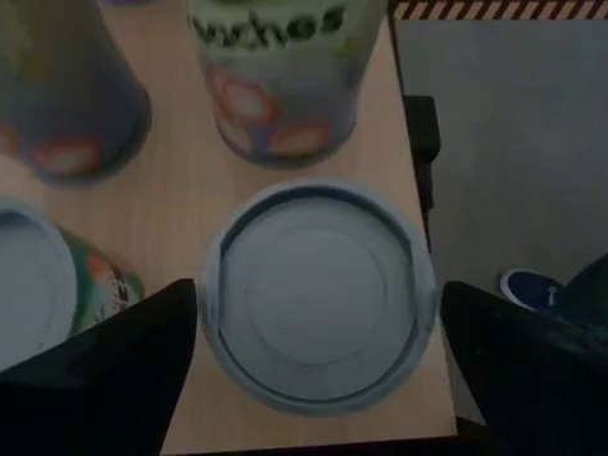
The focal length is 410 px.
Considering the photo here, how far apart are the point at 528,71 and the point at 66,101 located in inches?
60.76

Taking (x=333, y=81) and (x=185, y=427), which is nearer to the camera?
(x=333, y=81)

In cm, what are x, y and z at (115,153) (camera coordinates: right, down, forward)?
(-8.2, -3.2, 17.6)

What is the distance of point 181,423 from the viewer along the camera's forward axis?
15.5 cm

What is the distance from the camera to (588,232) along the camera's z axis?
3.934 ft

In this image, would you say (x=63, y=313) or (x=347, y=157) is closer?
(x=63, y=313)

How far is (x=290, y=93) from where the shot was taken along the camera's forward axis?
13.2cm

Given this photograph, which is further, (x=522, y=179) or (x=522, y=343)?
(x=522, y=179)

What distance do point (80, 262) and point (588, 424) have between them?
0.409 feet

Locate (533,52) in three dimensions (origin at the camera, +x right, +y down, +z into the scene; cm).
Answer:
(76.6, -58.5, 138.7)

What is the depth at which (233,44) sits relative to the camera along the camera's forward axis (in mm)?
115

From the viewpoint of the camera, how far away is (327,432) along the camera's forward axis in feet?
0.507

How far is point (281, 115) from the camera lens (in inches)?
5.69

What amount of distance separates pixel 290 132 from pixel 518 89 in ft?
4.691

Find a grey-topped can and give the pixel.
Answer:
(318, 298)

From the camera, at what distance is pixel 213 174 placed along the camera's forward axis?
0.611ft

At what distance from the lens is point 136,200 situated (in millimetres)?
182

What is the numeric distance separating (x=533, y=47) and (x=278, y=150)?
1.562 m
